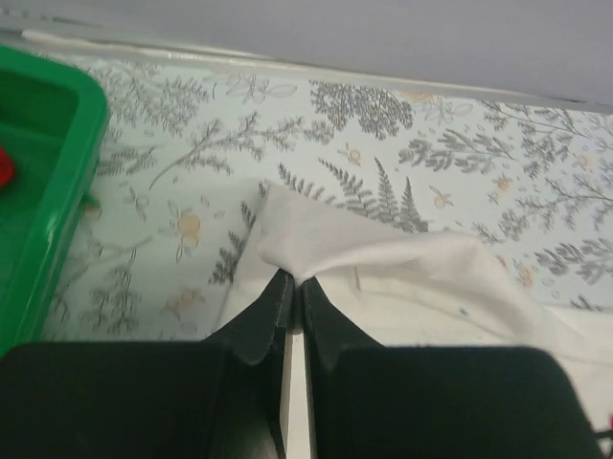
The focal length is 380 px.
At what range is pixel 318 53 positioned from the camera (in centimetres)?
27.1

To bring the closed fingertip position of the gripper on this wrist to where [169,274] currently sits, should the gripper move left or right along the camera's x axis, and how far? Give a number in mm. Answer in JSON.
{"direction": "left", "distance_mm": 75}

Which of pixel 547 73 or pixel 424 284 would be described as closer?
pixel 424 284

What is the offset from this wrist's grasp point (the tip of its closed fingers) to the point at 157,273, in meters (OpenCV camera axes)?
(-0.081, 0.006, 0.069)

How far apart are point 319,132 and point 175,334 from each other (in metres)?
0.162

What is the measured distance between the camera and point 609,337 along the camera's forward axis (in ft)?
0.955

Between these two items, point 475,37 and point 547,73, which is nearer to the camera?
point 475,37

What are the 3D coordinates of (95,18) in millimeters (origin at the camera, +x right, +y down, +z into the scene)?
(-128, -135, 233)

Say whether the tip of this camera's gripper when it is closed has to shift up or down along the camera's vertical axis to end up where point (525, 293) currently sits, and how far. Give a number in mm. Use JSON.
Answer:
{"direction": "down", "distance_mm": 24}

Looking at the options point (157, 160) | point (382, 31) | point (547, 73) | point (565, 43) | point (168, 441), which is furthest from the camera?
point (547, 73)

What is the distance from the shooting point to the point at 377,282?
248 millimetres

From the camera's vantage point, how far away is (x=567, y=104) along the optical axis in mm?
339

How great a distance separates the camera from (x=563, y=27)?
0.260 m

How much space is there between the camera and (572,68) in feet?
1.002

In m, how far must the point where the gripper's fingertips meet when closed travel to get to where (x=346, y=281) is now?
0.098

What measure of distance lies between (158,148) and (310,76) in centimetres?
12.1

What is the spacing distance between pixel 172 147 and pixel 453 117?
217 millimetres

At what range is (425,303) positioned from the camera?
0.832 feet

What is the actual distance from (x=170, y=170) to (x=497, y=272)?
0.222 m

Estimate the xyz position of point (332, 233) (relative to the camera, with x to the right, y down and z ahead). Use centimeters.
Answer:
(2.0, 0.0, 21.9)

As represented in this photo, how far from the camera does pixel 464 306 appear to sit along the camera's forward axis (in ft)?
0.850

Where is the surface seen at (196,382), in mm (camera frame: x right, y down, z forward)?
(-9, 13, 32)

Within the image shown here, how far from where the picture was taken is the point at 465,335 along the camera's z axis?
260 mm

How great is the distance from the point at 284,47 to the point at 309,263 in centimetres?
15.9

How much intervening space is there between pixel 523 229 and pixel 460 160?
7.5 cm

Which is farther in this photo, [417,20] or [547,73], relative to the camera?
[547,73]

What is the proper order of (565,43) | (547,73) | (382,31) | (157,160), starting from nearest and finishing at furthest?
(157,160) < (382,31) < (565,43) < (547,73)
